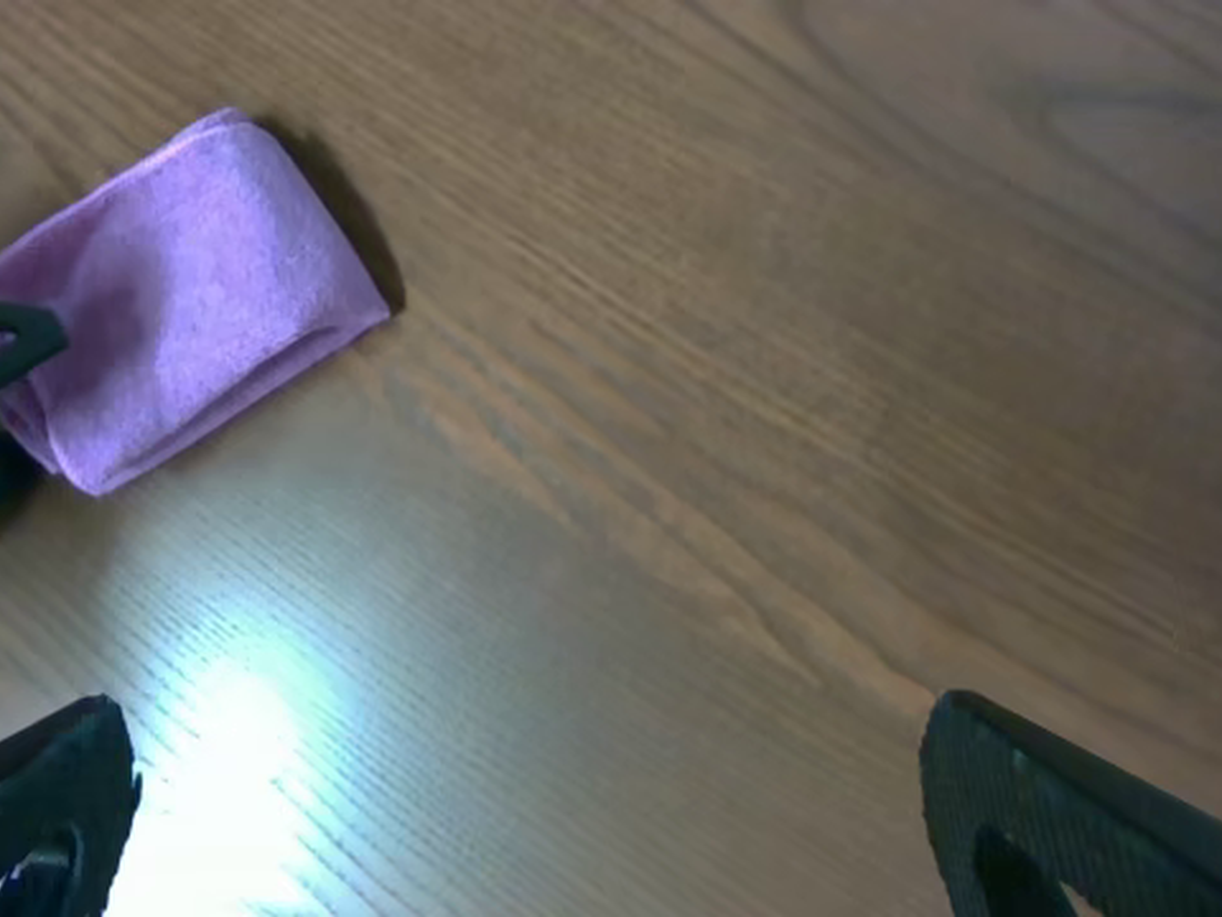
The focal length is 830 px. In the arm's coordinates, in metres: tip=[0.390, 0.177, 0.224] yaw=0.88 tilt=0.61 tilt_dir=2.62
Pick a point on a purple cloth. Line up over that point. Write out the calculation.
Purple cloth: at (197, 271)
Spot straight below the gripper: (587, 648)
Offset right in the image ≈ -0.147 m
Offset up in the image ≈ 0.142 m
Image right, in the arm's axes = (cos(yaw), sin(yaw)) = (cos(0.88), sin(0.88)) = (0.637, 0.771)
Image up, in the arm's axes = (-sin(yaw), cos(yaw)) = (-0.771, 0.637)
Move = offset right × image right + offset up × image up = -0.147 × (0.637, 0.771) + 0.142 × (-0.771, 0.637) = (-0.203, -0.023) m
Goal = tip + move = (0.390, 0.177) + (-0.203, -0.023) = (0.187, 0.154) m
Length of the move = √((-0.203)² + (-0.023)²) = 0.204 m
Lined up before moving (within 0.02 m)? 0.204 ≥ 0.02, so no
